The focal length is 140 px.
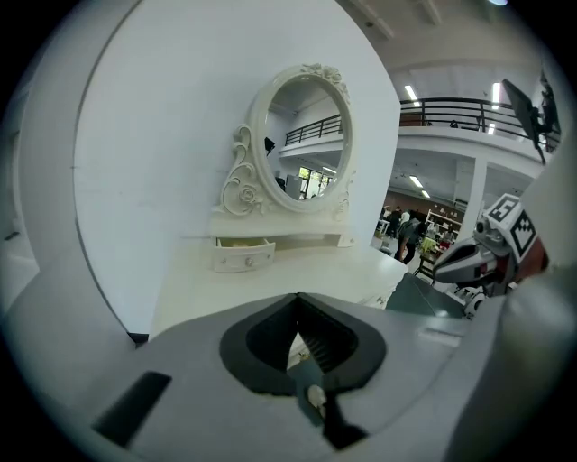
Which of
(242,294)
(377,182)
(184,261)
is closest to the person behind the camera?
(242,294)

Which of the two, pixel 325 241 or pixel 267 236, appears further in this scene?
pixel 325 241

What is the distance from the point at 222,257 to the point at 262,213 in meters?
0.260

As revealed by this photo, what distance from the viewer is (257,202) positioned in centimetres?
51.7

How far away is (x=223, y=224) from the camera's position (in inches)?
17.14

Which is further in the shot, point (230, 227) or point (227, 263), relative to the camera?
point (230, 227)

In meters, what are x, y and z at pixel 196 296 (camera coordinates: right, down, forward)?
(-0.212, 0.147, 0.250)

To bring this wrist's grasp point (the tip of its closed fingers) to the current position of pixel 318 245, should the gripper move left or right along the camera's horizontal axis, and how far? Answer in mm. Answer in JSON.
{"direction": "right", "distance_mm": 130}

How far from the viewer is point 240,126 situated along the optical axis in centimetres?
38.1

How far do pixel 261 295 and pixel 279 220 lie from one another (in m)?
0.344

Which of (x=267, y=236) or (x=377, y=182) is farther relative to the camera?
(x=377, y=182)

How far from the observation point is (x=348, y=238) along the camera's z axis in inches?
28.13

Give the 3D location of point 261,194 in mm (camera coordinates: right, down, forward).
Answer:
(-118, -140, 514)

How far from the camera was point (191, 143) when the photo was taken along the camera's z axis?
14.42 inches

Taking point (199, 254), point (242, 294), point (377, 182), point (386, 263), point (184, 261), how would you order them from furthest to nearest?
point (377, 182) → point (386, 263) → point (199, 254) → point (184, 261) → point (242, 294)

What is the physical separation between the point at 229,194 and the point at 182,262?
0.889 feet

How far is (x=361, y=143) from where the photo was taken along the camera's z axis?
0.685m

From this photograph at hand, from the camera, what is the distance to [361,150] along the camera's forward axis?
0.703 meters

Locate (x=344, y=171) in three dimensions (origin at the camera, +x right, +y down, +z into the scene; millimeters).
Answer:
(290, -318, 678)

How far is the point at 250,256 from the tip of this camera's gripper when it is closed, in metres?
0.295

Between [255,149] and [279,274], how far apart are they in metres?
0.430

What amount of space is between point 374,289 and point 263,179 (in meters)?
0.564

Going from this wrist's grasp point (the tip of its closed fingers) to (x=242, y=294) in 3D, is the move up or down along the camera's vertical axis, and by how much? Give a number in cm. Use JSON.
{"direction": "down", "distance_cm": 10.0}

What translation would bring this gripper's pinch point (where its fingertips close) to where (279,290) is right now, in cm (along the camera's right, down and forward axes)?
(-4.0, 10.4, 23.0)

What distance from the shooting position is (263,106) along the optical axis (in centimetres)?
38.2

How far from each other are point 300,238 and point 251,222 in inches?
11.61

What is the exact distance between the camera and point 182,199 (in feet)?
1.375
